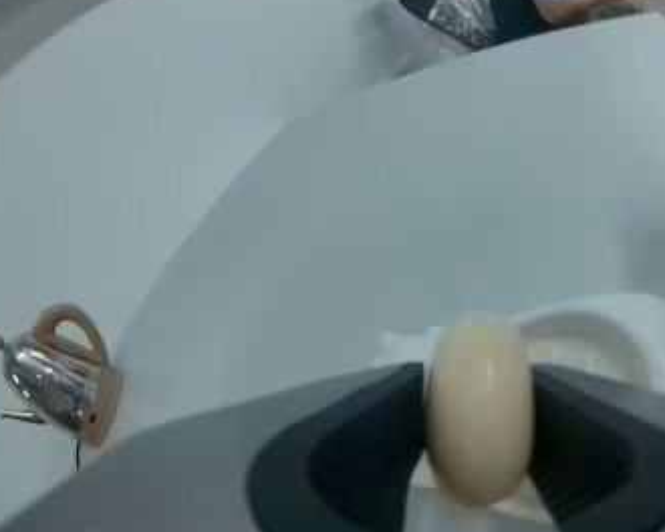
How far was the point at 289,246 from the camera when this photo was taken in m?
0.393

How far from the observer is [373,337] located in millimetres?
225

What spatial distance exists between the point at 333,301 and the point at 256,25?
93.0 cm

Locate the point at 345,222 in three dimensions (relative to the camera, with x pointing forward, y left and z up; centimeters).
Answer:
(34.3, -1.3, 4.7)

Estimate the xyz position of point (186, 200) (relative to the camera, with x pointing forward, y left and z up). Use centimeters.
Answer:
(76.4, 36.1, 14.7)

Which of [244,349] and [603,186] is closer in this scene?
[603,186]

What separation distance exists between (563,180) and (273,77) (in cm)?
92.9

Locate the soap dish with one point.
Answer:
[657,329]

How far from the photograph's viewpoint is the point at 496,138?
25.8 cm

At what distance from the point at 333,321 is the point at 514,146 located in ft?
0.757

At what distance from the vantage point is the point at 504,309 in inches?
6.46

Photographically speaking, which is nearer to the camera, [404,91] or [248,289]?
[248,289]

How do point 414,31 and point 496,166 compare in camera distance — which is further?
point 414,31

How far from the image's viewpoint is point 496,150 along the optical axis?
0.248m

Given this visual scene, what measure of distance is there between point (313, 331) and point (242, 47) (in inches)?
34.48

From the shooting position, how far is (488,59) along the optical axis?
0.386 meters

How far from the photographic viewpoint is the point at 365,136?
1.520 ft

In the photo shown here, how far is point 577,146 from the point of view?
183 millimetres
